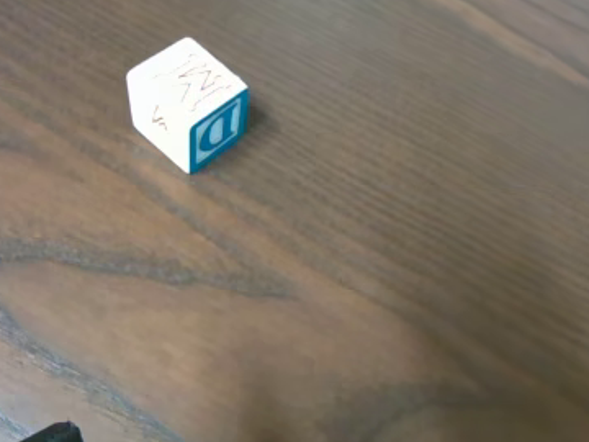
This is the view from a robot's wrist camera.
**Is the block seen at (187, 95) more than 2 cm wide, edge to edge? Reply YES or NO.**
YES.

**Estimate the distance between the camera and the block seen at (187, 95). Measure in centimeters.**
About 17.7 cm.

